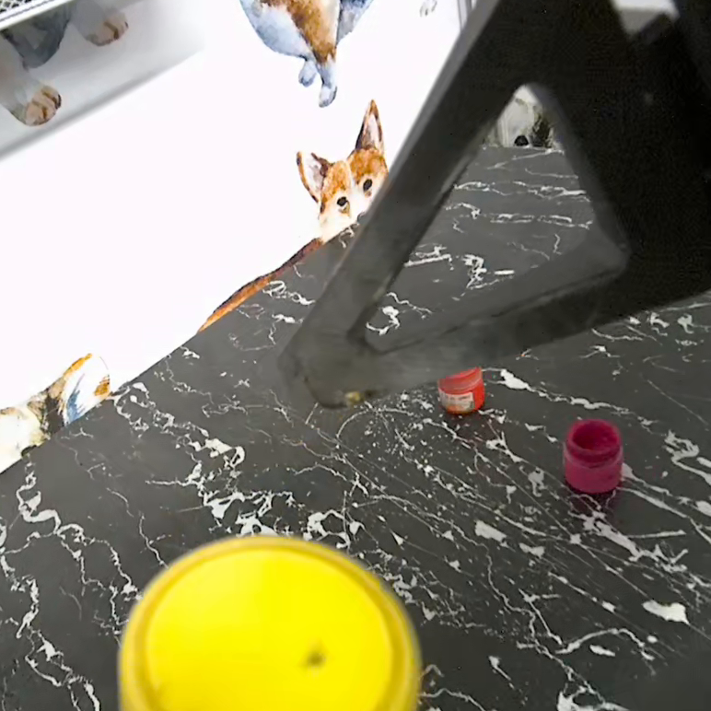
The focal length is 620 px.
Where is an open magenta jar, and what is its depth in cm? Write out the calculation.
Position in the image: (590, 457)
Opposite edges: (593, 419), (593, 495)
Size in pixels = 495 - 419 = 76 px
Physical size ~ 4.5 cm
Distance from the camera = focal length * physical size / size in pixels = 620 * 4.5 / 76 = 36.7 cm
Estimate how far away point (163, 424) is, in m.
0.591
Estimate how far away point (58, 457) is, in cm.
60.3
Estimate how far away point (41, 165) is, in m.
0.604
